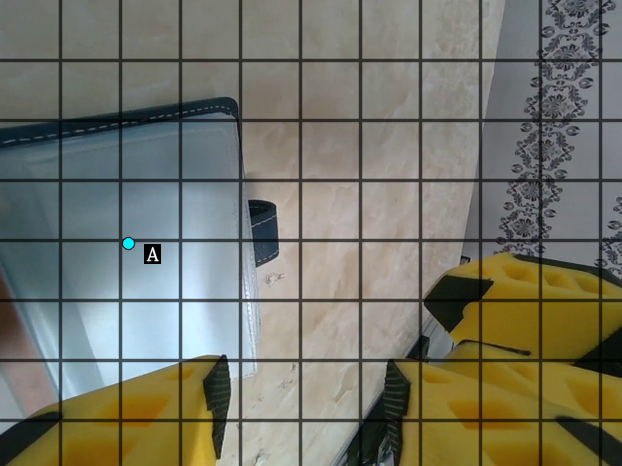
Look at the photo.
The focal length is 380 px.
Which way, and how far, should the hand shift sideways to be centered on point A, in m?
0.050 meters to the left
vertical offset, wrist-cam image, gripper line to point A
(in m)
0.024 meters up
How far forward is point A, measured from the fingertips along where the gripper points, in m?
Around 0.025 meters
